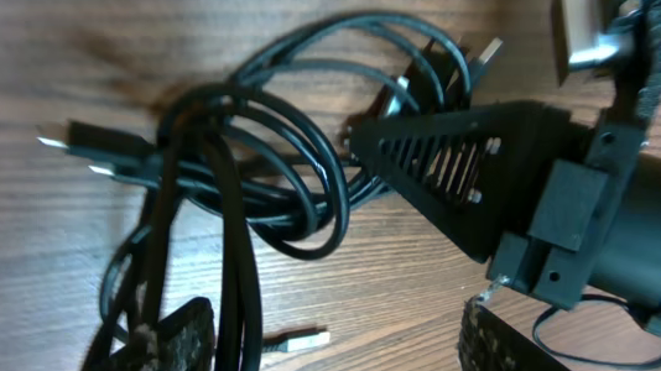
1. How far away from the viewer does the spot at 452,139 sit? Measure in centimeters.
17.1 centimeters
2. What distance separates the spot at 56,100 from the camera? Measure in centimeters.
15.4 centimeters
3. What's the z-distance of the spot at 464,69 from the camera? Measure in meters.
0.184 meters
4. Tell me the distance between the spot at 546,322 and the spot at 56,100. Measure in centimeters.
37.9 centimeters
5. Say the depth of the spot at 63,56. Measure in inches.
5.9 inches
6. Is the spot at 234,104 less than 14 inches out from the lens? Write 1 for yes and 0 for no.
1
